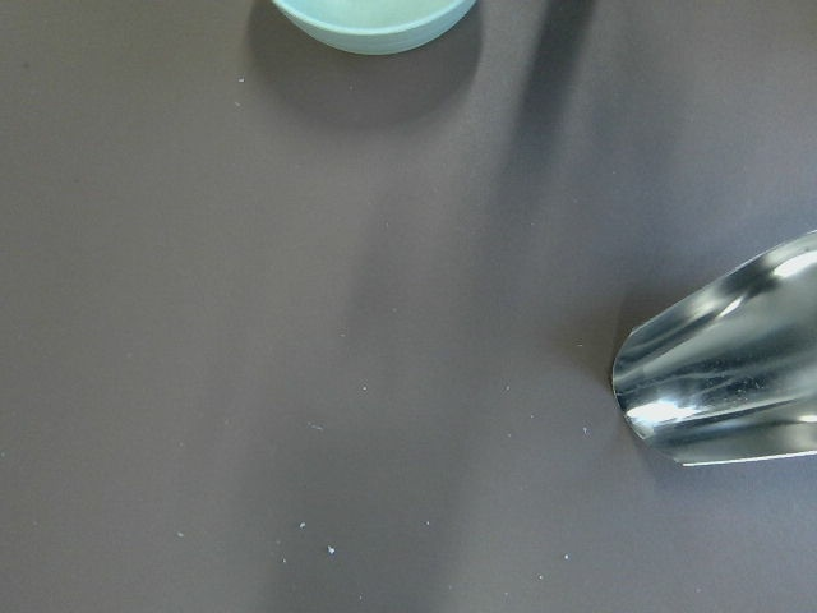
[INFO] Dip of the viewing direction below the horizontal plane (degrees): 82
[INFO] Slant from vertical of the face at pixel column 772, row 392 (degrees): 73
